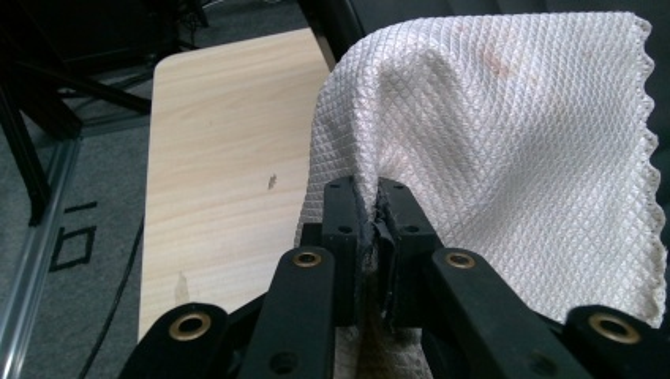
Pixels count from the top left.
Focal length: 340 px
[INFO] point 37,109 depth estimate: 108.1 cm
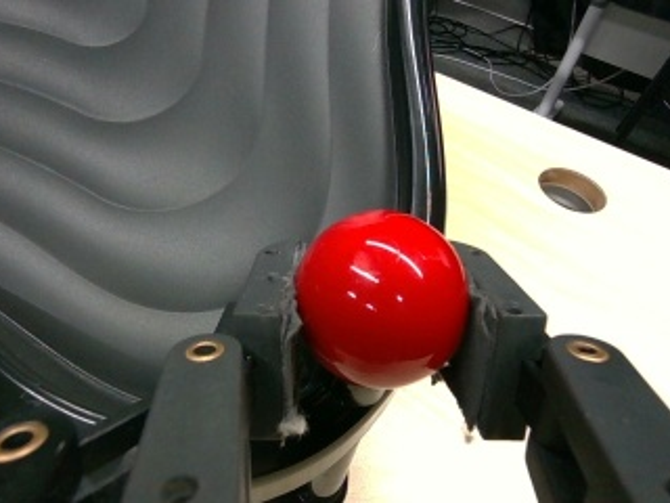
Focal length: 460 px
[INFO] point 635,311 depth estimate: 26.7 cm
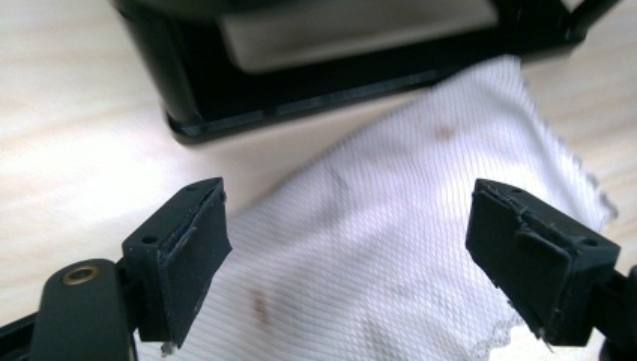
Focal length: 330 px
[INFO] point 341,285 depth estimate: 15.2 cm
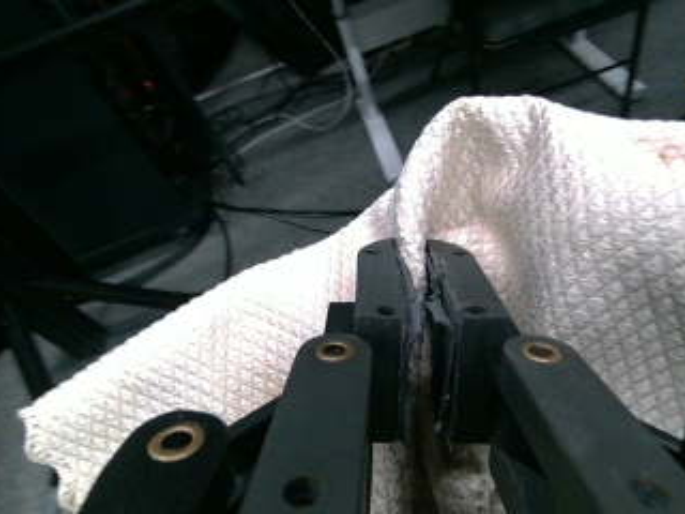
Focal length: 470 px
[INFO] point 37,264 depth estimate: 120.2 cm
